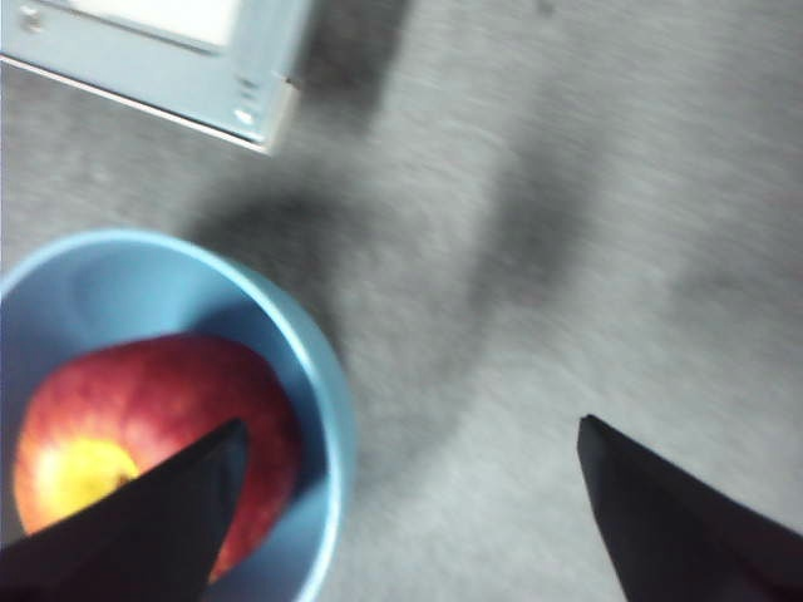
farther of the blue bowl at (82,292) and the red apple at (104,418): the blue bowl
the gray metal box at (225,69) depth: 15.3 centimetres
